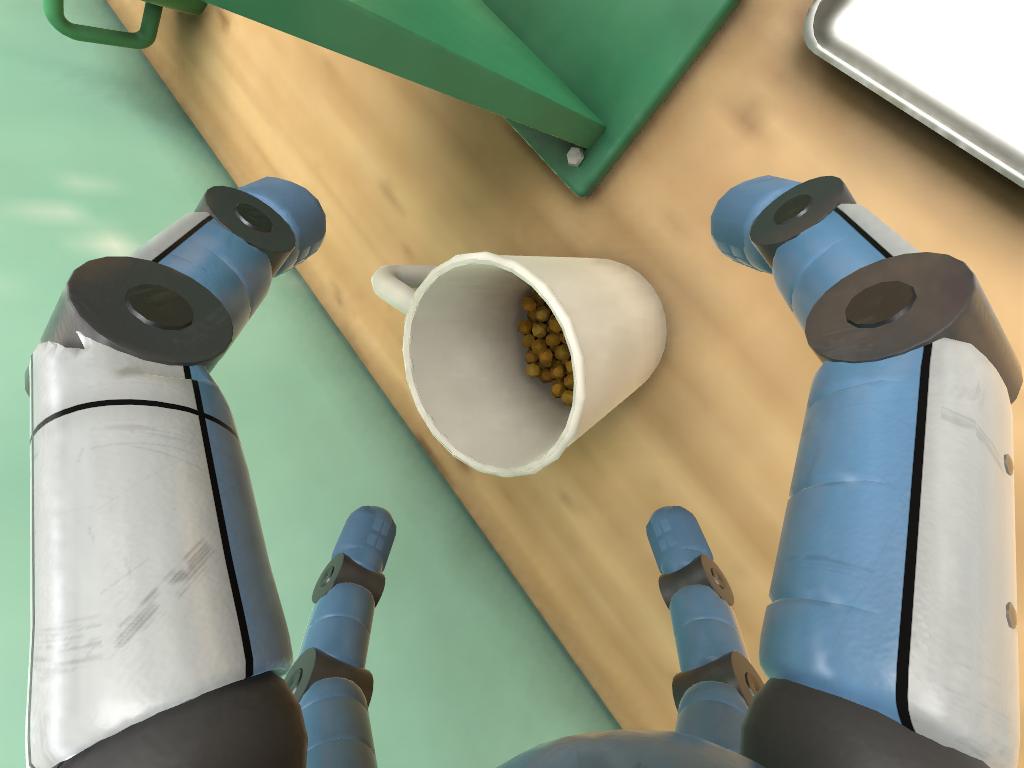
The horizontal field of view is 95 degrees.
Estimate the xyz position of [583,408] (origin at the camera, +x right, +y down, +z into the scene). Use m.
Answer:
(0.024, 0.008, 0.157)

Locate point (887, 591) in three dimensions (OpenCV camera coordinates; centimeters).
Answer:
(3.2, 1.8, 4.1)

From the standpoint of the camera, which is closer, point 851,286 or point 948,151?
point 851,286

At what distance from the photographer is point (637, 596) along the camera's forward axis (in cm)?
28.0

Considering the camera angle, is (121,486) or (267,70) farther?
(267,70)

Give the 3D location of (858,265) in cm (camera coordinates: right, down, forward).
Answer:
(4.8, -1.6, 6.5)

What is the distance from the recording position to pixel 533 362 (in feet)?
0.821

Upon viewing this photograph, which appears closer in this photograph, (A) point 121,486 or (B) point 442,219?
(A) point 121,486

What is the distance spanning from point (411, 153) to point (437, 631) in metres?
0.300

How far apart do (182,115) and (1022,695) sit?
69.7cm

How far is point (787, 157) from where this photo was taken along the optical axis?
0.187 meters

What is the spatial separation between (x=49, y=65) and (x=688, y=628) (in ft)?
2.009

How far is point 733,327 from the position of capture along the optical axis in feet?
0.701

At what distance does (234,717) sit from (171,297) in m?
0.049

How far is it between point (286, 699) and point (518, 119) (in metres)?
0.185

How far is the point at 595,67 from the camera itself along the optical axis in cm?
21.0

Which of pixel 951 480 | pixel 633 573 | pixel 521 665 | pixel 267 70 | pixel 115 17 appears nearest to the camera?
pixel 951 480

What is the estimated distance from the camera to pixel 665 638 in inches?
10.86

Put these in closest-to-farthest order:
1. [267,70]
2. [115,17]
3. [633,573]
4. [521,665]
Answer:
[633,573], [521,665], [267,70], [115,17]

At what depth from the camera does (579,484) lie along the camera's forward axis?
0.285 meters

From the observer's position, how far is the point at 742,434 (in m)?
0.223

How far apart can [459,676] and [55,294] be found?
33.6 cm

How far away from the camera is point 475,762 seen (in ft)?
0.846
